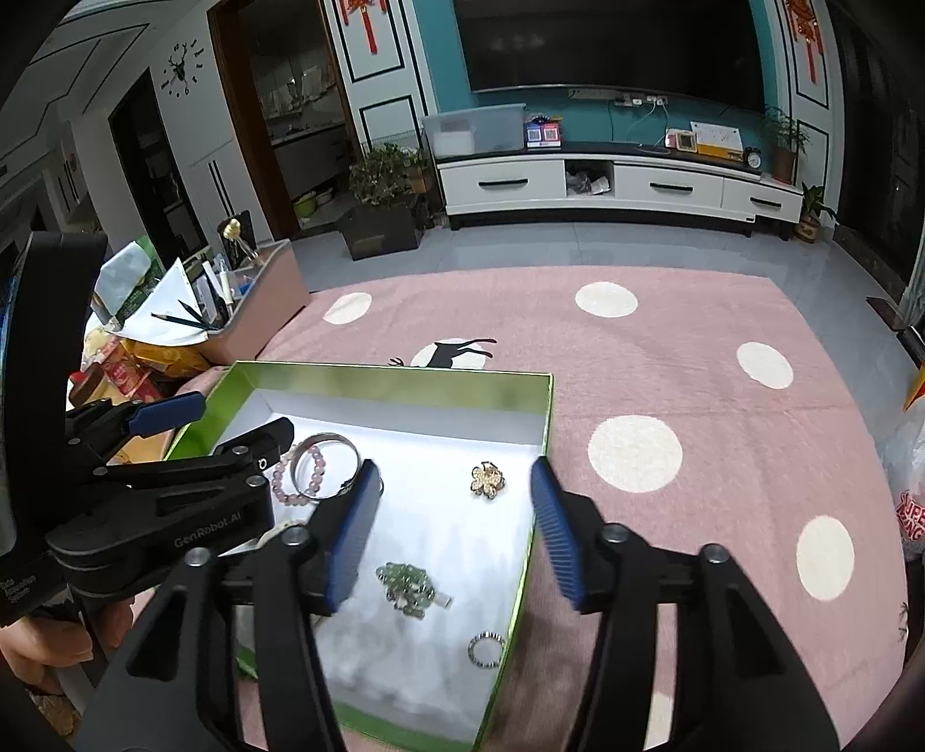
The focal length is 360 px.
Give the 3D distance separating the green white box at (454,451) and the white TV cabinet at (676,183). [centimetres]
176.7

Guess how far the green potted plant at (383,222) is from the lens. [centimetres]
160.4

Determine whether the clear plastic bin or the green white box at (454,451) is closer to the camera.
green white box

